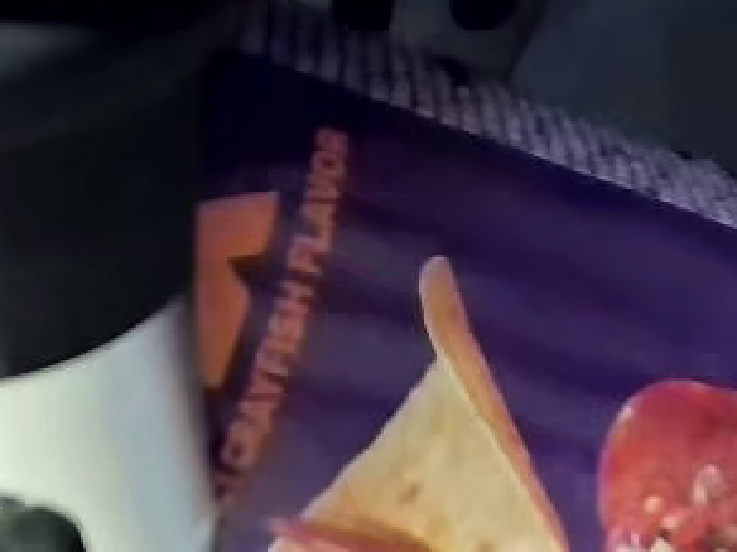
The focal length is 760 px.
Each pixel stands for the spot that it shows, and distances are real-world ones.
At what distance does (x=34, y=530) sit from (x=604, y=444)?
6.3cm

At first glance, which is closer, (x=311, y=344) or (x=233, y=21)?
(x=233, y=21)

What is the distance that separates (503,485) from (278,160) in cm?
4.5

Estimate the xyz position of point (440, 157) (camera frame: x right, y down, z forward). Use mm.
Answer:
(8, -13, 85)

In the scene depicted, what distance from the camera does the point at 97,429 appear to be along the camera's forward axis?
6.3 cm

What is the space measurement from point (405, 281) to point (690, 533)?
0.155 ft

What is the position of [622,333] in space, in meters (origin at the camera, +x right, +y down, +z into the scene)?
(0.028, 0.006, 0.094)

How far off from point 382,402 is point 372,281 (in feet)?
0.044

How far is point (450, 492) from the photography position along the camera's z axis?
0.300 feet

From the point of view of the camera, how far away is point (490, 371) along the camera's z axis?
3.51 inches

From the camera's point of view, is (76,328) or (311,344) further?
(311,344)

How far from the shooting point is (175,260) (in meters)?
0.063

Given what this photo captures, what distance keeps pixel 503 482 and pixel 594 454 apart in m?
0.011

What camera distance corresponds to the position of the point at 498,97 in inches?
3.78

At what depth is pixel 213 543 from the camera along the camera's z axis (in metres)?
0.078

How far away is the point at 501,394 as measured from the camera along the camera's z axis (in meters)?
0.090

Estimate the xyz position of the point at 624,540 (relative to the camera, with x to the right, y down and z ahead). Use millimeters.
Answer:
(29, 30, 99)

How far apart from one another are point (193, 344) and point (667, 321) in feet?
0.187

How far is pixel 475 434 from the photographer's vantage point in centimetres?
9.0

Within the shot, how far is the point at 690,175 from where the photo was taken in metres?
0.107

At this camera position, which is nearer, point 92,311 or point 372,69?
point 92,311
